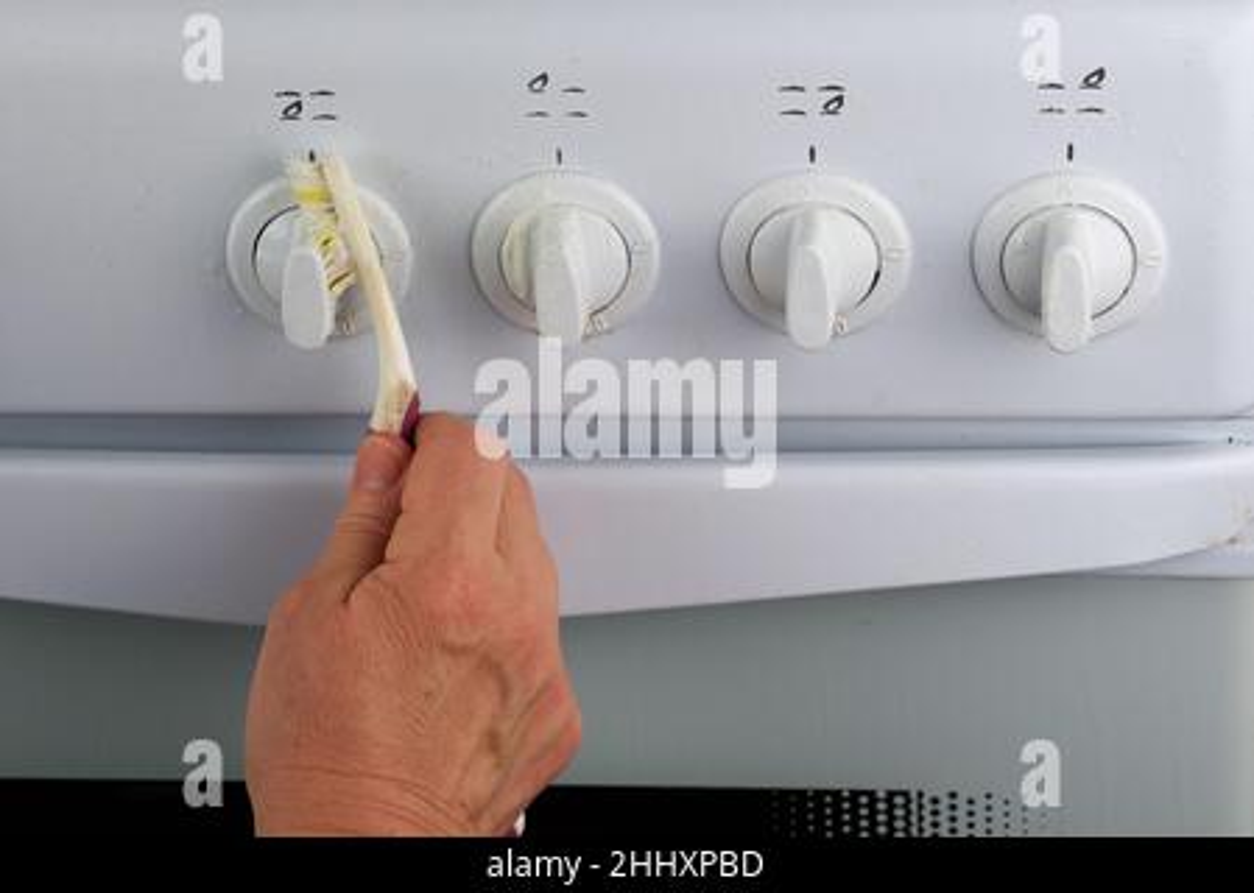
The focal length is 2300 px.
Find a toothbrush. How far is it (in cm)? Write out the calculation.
Pixel: (361, 272)
Edges: (311, 152), (411, 445)
Size in the image = √((411 − 311)² + (445 − 152)²) = 310 px
True size ≈ 8.0 cm
Distance from the camera = focal length × true size / size in the image = 2300 × 8.0 / 310 = 59.4 cm
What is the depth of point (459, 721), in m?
0.608
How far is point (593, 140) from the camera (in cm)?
60.5
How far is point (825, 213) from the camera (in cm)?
59.2
